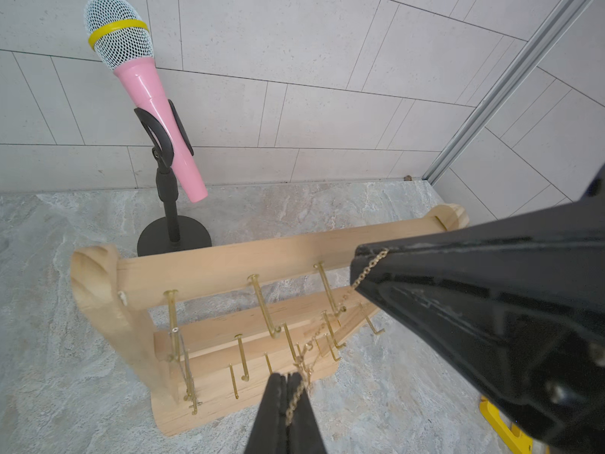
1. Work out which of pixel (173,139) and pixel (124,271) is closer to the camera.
pixel (124,271)
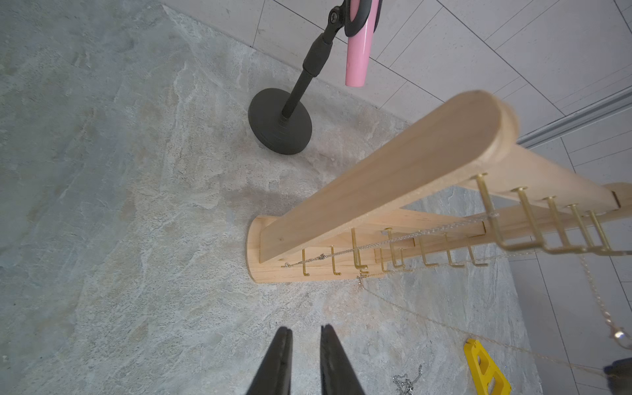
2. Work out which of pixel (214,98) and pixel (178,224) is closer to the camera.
pixel (178,224)
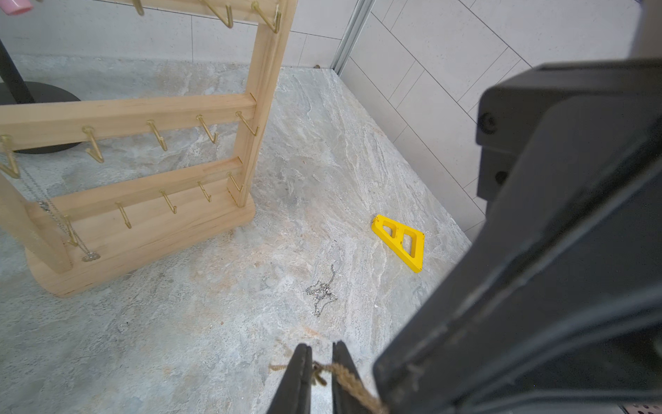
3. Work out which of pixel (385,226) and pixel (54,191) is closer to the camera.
pixel (54,191)
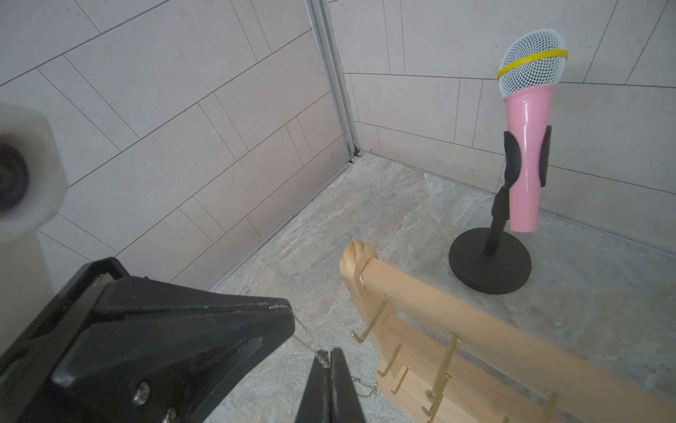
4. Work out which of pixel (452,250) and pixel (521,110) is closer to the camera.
pixel (521,110)
